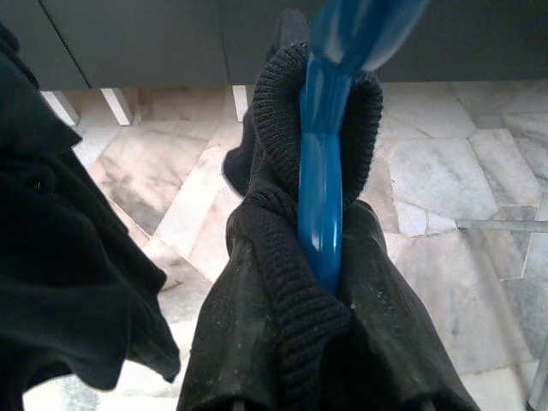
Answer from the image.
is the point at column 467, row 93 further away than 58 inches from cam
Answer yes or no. no
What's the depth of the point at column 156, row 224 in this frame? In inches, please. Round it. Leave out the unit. 36
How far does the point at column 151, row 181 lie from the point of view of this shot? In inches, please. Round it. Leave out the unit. 39
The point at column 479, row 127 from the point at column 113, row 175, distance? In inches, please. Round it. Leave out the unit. 44
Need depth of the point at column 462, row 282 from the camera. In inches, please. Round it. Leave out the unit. 31
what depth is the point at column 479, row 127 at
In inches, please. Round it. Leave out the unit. 41
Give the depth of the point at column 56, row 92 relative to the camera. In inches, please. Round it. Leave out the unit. 42
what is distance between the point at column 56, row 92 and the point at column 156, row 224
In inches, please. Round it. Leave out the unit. 23
